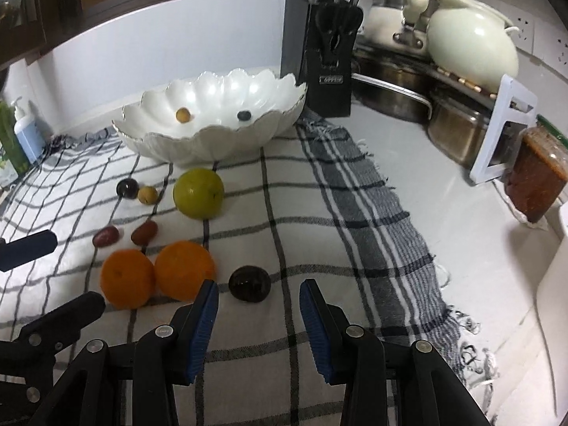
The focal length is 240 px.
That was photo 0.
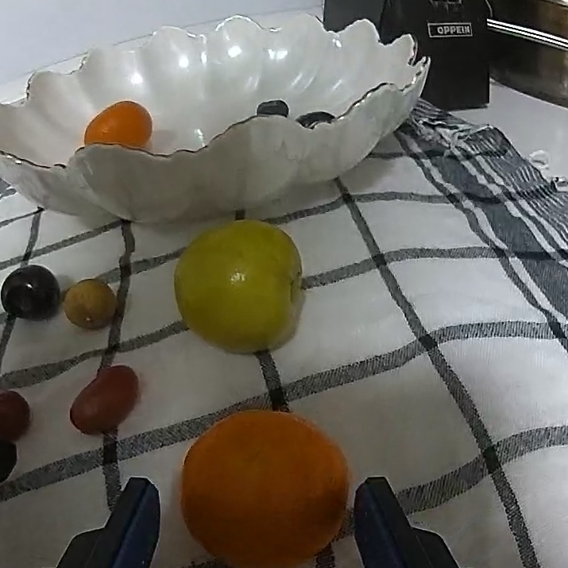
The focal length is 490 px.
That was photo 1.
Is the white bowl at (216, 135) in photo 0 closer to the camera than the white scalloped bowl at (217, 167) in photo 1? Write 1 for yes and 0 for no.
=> 0
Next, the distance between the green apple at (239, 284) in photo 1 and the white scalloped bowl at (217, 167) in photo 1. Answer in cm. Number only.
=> 6.2
